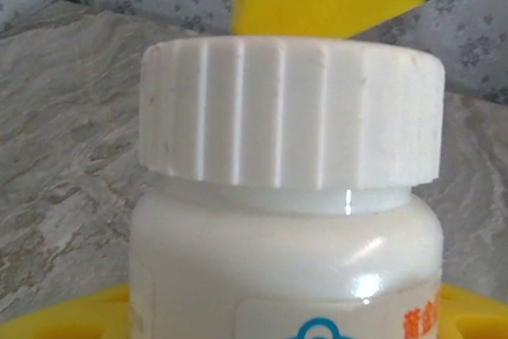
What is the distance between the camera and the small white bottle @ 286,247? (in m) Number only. 0.046
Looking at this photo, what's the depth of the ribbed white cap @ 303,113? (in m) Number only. 0.046
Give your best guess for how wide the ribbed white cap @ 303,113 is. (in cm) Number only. 1.5
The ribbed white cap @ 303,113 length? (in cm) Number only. 3.7
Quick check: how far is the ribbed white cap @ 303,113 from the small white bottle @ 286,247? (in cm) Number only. 1.4
